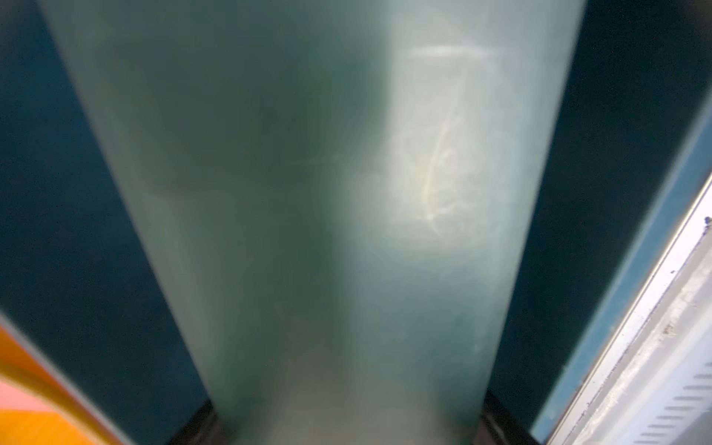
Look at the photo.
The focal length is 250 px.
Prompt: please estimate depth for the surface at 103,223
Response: Somewhere near 0.091 metres.

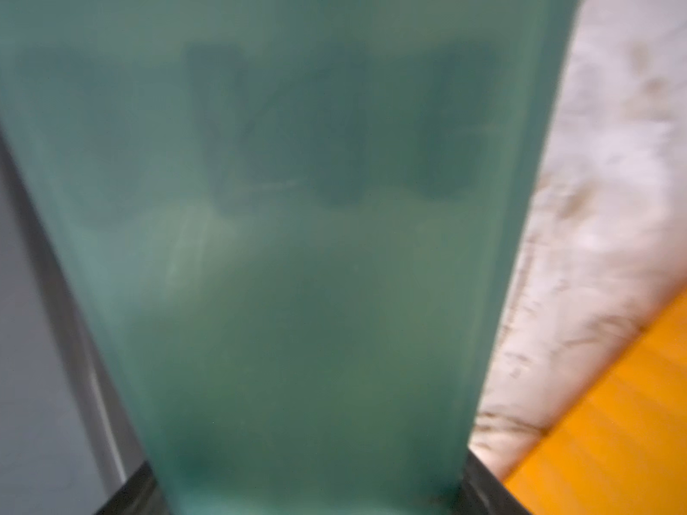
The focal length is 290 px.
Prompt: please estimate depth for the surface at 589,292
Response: Somewhere near 0.132 metres.

